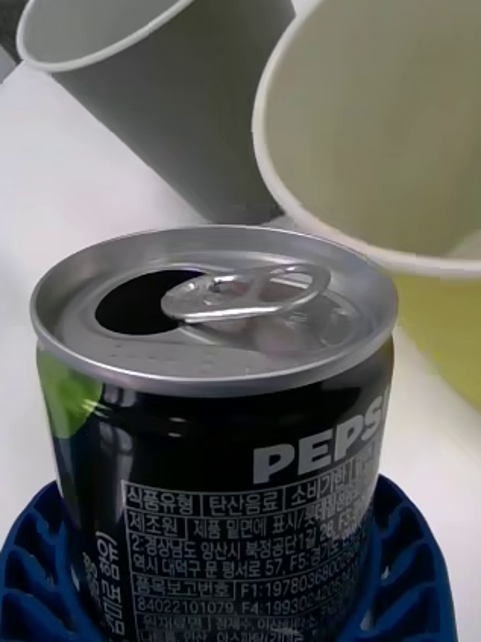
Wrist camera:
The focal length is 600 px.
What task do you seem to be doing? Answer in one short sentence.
Sorting a drink can into one of the bins.
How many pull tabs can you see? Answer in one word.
One
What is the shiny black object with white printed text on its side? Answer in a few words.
An opened Pepsi can
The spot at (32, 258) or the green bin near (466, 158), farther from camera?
The spot at (32, 258)
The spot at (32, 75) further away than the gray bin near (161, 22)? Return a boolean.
True
